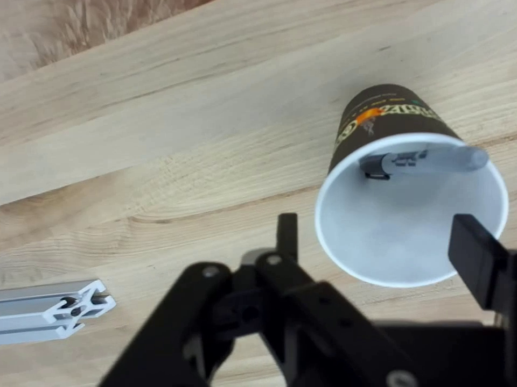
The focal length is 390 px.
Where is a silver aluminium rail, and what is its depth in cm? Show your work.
Location: (28, 314)
Endpoints: (32, 287), (38, 341)
Span in the image = √((38 - 32)² + (341 - 287)²) = 54 px
Actual span ≈ 5.2 cm
Distance = focal length · actual span / span in the image = 390 · 5.2 / 54 = 37.6 cm
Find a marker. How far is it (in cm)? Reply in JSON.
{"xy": [426, 160], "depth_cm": 18.4}
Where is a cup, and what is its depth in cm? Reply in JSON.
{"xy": [392, 115], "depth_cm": 19.6}
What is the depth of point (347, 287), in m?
0.37
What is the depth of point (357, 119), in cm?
21.6
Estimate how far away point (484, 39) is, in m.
0.24
